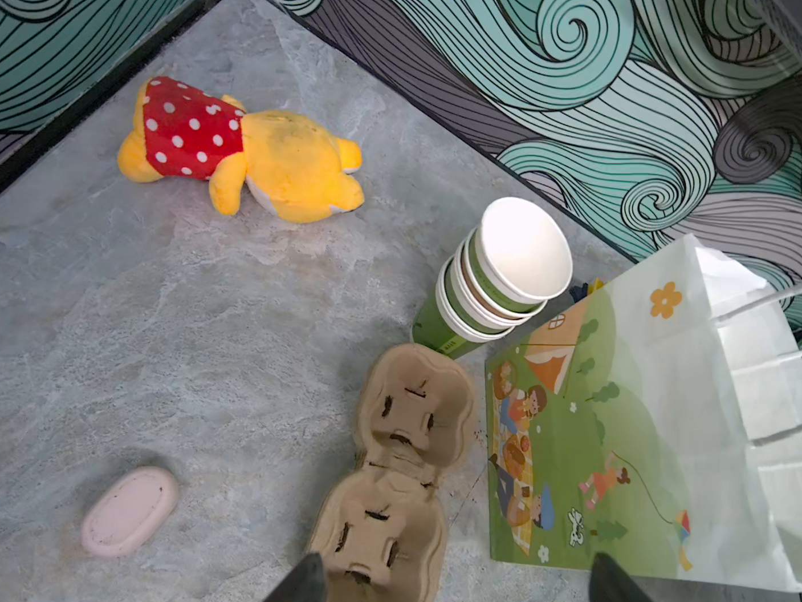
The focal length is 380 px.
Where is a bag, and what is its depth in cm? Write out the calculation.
Location: (665, 455)
Opposite edges: (725, 582), (757, 276)
Size in the image = sqrt((757 - 725)^2 + (582 - 276)^2) = 308 px
Real size ≈ 22.6 cm
Distance = focal length * real size / size in the image = 380 * 22.6 / 308 = 27.9 cm
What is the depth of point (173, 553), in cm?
28.7
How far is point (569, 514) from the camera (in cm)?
32.6
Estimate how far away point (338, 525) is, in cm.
31.7
